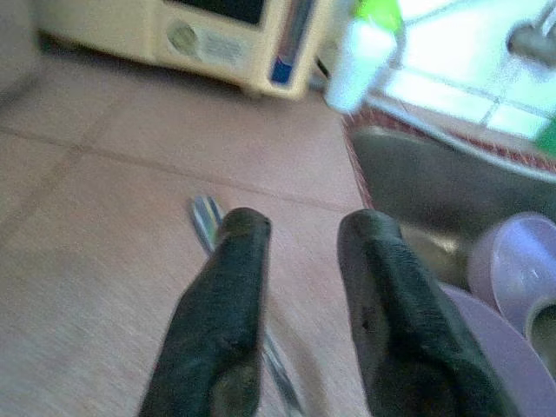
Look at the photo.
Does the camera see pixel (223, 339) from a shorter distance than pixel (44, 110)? yes
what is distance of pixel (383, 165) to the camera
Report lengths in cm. about 40.8cm
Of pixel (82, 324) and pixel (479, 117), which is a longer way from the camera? pixel (479, 117)
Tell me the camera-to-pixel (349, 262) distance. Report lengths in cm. about 9.3cm
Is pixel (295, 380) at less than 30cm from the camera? yes
